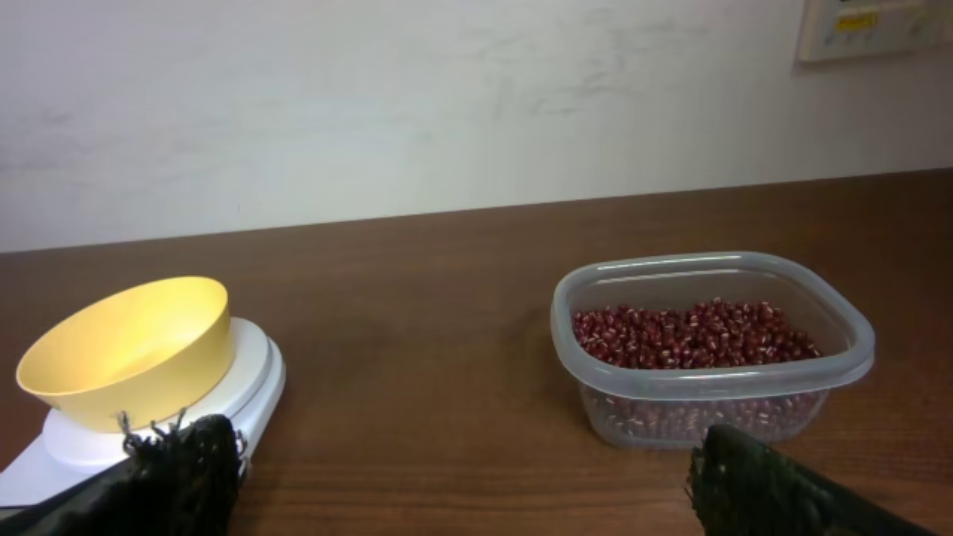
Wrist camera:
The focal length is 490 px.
> In the wrist camera image, what side-to-side and up-down translation aligns the tool tip with the white scale at 70,453? Tell me briefly.
Jog 242 mm left and 150 mm down.
> For the pale yellow bowl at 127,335, what's the left/right correction for the gripper? Tell me briefly.
From here, 255 mm left.
> How far away from the viewer does the white scale at 70,453 sit? Tell me briefly.
The white scale at 70,453 sits about 288 mm away.
> depth from camera for the pale yellow bowl
Tell me briefly.
Somewhere near 351 mm.
